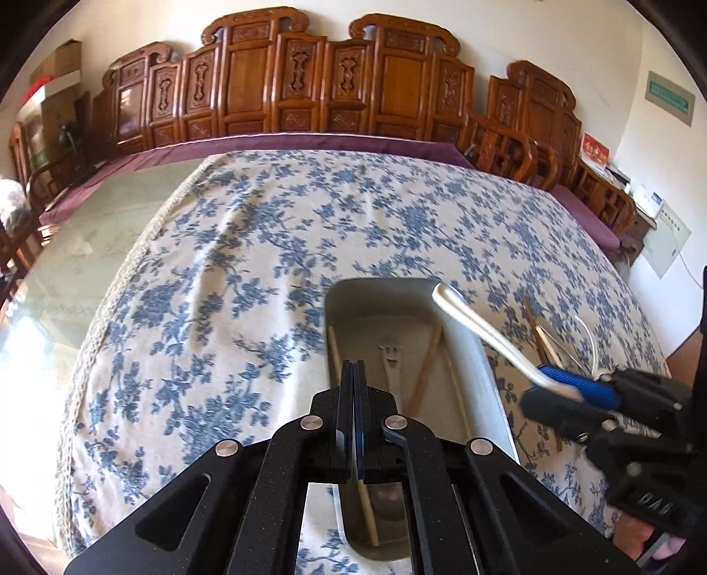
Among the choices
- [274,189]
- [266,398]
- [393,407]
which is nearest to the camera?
[393,407]

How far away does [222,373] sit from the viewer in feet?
0.707

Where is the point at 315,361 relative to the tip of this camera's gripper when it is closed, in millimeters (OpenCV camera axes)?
(-32, 18, 102)

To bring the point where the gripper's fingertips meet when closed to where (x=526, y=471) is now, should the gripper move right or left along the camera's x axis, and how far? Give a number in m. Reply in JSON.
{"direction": "right", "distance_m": 0.047}

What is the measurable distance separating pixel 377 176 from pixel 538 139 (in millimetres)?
1297

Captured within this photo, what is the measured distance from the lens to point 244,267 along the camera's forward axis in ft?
0.988

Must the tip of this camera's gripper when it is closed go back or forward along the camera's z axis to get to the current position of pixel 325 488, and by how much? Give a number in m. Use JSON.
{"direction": "forward", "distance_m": 0.034}

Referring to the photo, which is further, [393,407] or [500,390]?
[500,390]

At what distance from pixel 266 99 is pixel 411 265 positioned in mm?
1158

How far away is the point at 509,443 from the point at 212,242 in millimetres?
379

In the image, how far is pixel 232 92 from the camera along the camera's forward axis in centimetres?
89.1

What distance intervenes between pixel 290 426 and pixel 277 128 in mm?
1307

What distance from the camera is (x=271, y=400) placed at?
0.207m

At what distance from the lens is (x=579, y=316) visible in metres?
0.311

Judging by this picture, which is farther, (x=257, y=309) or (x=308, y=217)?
(x=308, y=217)

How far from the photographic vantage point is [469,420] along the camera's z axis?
0.205 metres

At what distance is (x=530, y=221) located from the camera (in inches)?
18.77

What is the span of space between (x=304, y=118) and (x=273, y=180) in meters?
0.831

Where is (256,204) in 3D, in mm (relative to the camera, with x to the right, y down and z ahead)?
(-153, -152, 392)

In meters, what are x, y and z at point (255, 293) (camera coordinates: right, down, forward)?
(-0.104, -0.009, 0.279)

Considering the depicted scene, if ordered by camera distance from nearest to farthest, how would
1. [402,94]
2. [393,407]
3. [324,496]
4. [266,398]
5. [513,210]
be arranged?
[393,407] < [324,496] < [266,398] < [513,210] < [402,94]

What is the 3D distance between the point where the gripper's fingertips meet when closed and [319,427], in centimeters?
5.4

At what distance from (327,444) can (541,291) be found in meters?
0.391

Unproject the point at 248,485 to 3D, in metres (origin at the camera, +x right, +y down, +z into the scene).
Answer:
(-0.030, 0.053, 0.061)

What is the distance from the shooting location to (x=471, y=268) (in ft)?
1.126

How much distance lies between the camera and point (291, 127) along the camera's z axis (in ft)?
3.400

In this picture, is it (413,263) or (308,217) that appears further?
(308,217)
